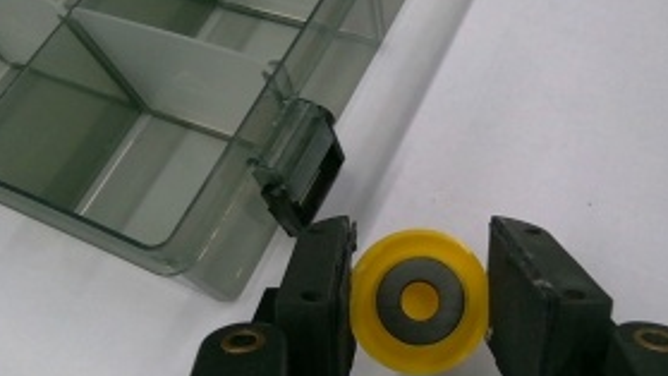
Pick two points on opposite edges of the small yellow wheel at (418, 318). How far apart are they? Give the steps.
Actual size ≈ 2.6 cm
Edges: (418, 231), (418, 374)
Size in pixels = 374 - 231 = 143 px
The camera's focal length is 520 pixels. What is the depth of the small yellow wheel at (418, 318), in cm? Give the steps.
Depth = focal length × actual size / size in pixels = 520 × 2.6 / 143 = 9.5 cm
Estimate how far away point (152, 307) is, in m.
0.147
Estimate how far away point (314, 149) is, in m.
0.130
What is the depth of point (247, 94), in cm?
13.2
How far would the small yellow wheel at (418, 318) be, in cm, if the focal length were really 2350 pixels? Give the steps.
Depth = focal length × actual size / size in pixels = 2350 × 2.6 / 143 = 42.7 cm
